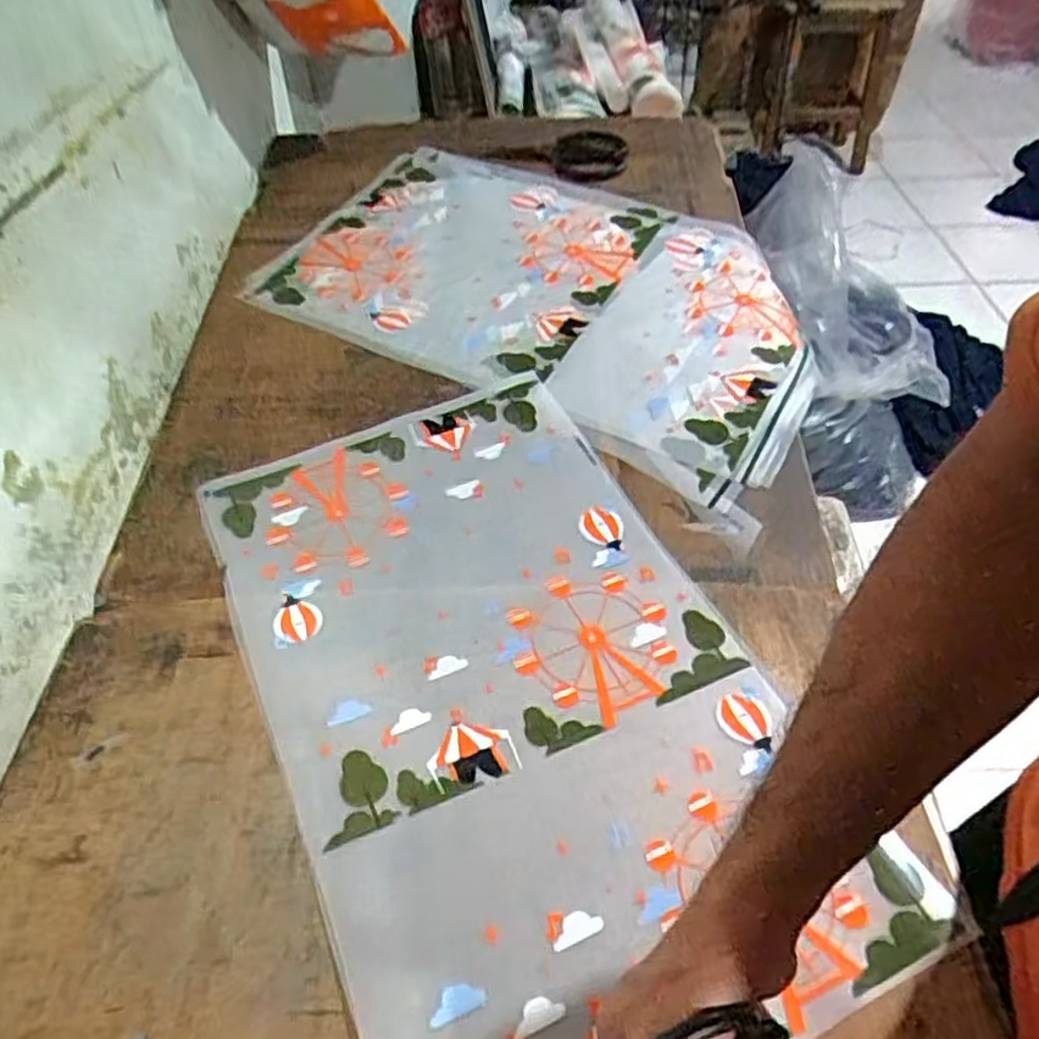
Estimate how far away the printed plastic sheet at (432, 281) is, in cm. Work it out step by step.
Edges: (242, 295), (675, 215)
Actual size ~ 50.7 cm
Size in pixels = sqrt((675 - 242)**2 + (295 - 215)**2) = 440 px
Focal length ~ 820 px
Depth = focal length * actual size / size in pixels = 820 * 50.7 / 440 = 94.5 cm
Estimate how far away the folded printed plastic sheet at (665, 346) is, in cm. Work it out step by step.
Edges: (752, 239), (594, 444)
Actual size ~ 26.6 cm
Size in pixels = sqrt((752 - 594)**2 + (444 - 239)**2) = 259 px
Depth = focal length * actual size / size in pixels = 820 * 26.6 / 259 = 84.2 cm
